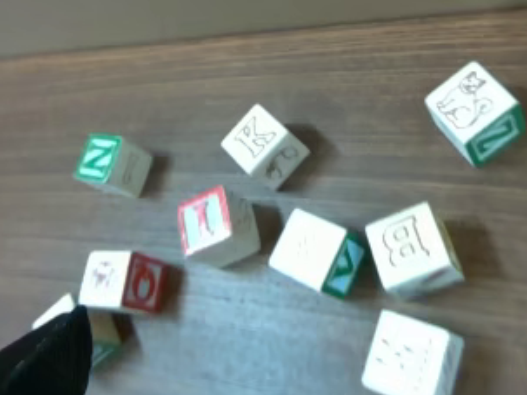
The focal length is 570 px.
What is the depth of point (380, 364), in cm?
22.3
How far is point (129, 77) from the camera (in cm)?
40.7
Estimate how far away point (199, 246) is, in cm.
28.3
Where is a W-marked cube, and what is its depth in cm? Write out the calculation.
Position in the image: (319, 254)
Endpoints: (281, 236), (357, 272)
Size in pixels = sqrt((357 - 281)**2 + (272 - 236)**2) = 84 px
Real size ~ 3.9 cm
Distance = focal length * real size / size in pixels = 570 * 3.9 / 84 = 26.5 cm
